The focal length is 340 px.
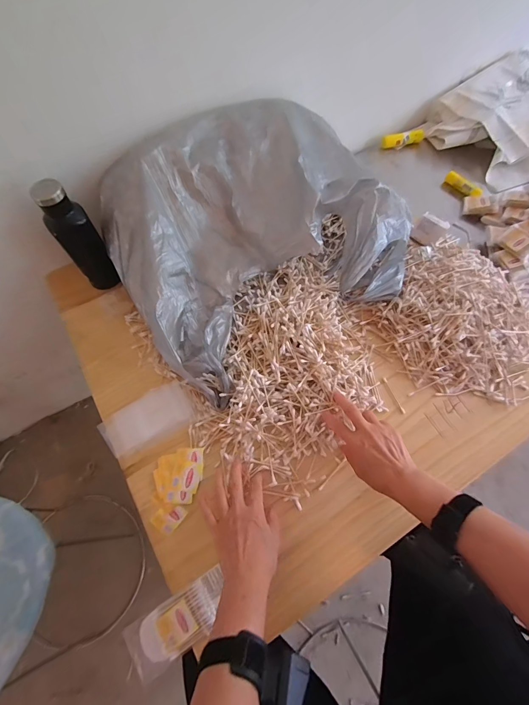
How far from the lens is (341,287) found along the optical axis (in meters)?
0.612

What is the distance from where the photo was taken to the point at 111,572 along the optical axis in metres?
1.073

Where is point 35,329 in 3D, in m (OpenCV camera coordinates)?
(-0.683, -0.068, 1.005)

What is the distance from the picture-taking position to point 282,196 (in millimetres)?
598

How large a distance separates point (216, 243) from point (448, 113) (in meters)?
0.774

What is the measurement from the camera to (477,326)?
0.574 meters

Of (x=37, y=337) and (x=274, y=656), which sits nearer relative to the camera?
(x=274, y=656)

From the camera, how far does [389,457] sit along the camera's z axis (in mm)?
436

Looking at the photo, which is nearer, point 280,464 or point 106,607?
point 280,464

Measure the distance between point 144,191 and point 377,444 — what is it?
1.737 feet

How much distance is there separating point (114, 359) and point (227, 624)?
1.520 feet

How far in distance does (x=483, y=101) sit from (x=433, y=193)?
0.267m

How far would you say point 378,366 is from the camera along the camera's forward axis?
1.960 feet

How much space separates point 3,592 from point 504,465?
3.740 feet

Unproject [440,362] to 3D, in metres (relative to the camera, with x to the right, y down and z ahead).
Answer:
(0.300, 0.017, 0.574)

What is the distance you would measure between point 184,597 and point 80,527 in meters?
0.704

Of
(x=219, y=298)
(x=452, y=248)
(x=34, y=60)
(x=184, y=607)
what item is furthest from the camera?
(x=34, y=60)

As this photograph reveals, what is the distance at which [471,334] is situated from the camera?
567 millimetres

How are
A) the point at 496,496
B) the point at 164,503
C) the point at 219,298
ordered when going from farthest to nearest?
1. the point at 496,496
2. the point at 219,298
3. the point at 164,503

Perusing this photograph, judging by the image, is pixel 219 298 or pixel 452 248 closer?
pixel 219 298

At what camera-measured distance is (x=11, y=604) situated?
1.749 feet

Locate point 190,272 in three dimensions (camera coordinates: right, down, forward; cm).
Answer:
(-12.4, -13.4, 56.5)

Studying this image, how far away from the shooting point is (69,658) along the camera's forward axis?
0.790 meters
